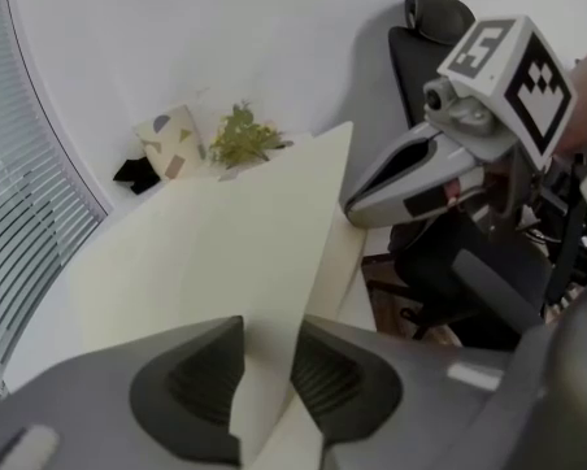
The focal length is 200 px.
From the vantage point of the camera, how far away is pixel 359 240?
174 mm

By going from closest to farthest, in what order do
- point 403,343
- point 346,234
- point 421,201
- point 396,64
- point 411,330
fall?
point 403,343 < point 421,201 < point 346,234 < point 396,64 < point 411,330

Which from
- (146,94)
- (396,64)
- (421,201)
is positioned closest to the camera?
(421,201)

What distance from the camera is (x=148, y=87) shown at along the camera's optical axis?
0.412m

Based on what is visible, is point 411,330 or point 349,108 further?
point 411,330

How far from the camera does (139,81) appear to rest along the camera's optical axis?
39.0cm

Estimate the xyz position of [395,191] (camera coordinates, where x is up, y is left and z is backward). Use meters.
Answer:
(0.031, -0.077, -0.141)

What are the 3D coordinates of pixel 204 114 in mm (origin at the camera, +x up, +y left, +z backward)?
(379, 265, -503)

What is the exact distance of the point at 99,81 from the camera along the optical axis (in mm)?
303

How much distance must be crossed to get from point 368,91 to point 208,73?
1.547 feet

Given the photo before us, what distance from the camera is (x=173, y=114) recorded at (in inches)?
15.64

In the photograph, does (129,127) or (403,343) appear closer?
(403,343)

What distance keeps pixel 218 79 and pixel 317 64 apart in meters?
0.284

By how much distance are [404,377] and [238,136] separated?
52.2 cm

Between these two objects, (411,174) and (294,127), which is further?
(294,127)

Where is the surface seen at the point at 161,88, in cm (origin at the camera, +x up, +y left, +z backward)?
(46.0, 39.0, -42.4)

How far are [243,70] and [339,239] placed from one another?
1.804ft

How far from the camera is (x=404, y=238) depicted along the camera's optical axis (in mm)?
522

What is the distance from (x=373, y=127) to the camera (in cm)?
57.3

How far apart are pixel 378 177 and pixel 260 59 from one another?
20.21 inches

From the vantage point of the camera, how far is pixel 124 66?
1.130 ft

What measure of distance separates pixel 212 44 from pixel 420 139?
0.578 m

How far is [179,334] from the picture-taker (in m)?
0.077
